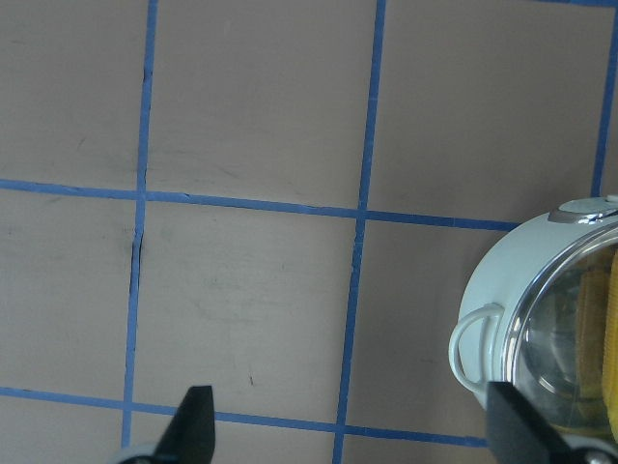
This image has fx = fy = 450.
approach-axis distance from the fingertips to the pot at (x=497, y=279) - 22.9 centimeters
the pot at (x=497, y=279) offset left or right of the gripper - Right by 15.0 centimeters
